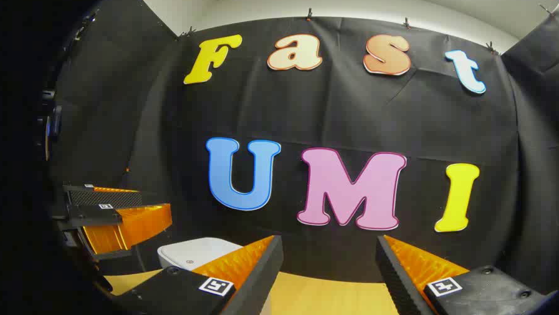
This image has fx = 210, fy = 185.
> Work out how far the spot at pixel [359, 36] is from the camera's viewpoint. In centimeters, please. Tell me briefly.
46.2 cm, roughly.
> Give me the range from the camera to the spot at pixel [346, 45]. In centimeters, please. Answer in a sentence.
It's roughly 47.2 cm from the lens.
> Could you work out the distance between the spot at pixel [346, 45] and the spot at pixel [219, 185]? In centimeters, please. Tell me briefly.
Best guess: 58.9 cm.
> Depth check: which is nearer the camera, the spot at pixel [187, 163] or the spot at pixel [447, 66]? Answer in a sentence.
I'd say the spot at pixel [447, 66].
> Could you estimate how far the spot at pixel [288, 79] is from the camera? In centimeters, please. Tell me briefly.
51.3 cm from the camera.
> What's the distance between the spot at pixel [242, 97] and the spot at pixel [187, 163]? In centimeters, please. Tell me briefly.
Roughly 29.5 cm.
